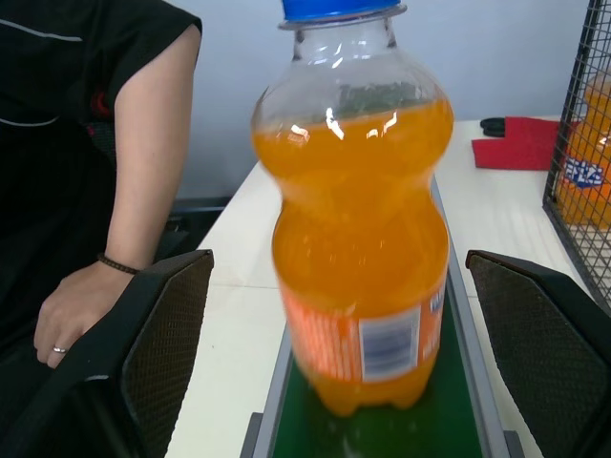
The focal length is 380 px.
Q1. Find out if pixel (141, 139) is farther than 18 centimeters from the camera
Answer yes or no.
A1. Yes.

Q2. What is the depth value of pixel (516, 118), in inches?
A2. Looks like 21.2 inches.

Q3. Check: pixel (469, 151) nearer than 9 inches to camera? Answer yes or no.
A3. No.

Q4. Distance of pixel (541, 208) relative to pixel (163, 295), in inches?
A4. Roughly 16.0 inches.

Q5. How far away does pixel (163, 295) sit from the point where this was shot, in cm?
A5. The depth is 7.0 centimeters.

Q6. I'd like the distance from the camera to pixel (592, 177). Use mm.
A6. About 309 millimeters.

